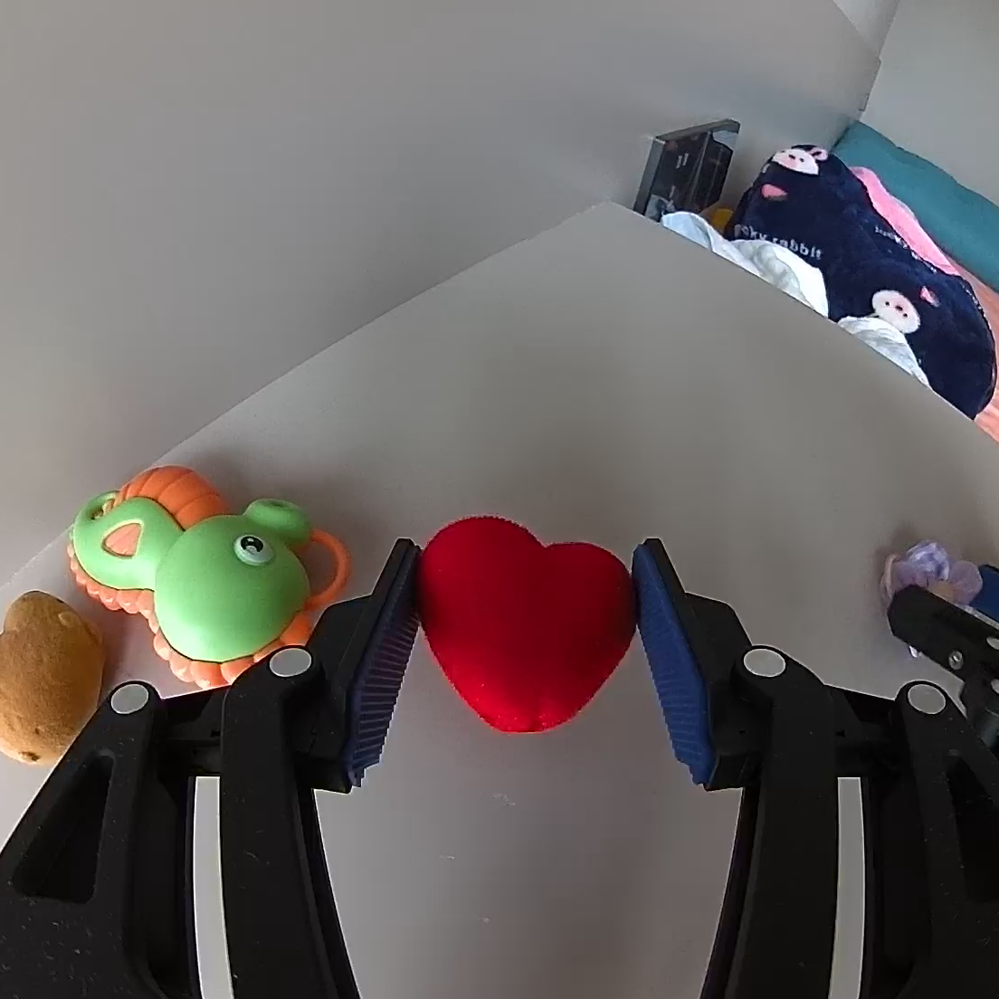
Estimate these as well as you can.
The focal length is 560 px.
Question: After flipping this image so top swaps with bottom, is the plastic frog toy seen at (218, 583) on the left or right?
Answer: left

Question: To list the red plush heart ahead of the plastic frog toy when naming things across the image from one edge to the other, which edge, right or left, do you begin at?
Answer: right

